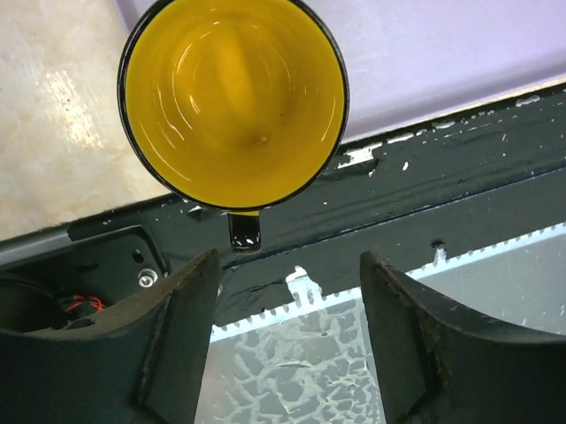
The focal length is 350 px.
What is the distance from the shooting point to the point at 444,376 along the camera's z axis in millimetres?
67

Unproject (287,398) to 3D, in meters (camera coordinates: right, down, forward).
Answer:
(0.000, 0.178, 0.327)

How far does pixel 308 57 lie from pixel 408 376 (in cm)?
12.7

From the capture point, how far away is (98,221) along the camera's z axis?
0.232 metres

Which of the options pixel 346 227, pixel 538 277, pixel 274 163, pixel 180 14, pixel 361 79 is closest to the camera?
pixel 180 14

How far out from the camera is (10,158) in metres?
0.207

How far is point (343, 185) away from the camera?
24.9 centimetres

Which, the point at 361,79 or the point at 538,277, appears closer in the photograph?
the point at 361,79

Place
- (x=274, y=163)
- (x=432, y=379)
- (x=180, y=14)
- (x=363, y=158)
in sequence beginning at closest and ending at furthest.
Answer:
(x=432, y=379)
(x=180, y=14)
(x=274, y=163)
(x=363, y=158)

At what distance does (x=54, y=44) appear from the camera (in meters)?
0.186

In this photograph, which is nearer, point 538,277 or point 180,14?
point 180,14

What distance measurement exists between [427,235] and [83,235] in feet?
0.836

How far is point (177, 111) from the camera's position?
0.187m

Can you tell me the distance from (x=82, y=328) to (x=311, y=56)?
0.126 metres

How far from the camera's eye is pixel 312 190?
0.808ft

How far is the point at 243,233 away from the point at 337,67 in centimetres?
8.6

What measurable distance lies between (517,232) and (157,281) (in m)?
0.293

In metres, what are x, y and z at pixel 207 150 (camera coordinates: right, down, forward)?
(-0.044, -0.034, 0.191)

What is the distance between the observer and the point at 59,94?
197 millimetres

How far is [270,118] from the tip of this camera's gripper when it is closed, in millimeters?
96

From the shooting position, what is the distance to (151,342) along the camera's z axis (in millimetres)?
76

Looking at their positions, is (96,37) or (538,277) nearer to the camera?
(96,37)

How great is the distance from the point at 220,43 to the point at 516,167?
0.771 feet

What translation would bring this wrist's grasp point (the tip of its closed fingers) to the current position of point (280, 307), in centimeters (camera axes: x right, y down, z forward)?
(-0.6, 5.9, 13.2)

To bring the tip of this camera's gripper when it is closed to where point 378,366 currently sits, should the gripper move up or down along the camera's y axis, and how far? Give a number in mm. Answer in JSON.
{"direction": "down", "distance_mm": 33}

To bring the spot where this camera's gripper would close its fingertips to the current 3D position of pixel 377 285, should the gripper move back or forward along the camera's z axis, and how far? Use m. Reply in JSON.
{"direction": "back", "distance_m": 0.032}

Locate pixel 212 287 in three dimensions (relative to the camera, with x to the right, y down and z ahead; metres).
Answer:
(-0.029, 0.029, 0.133)
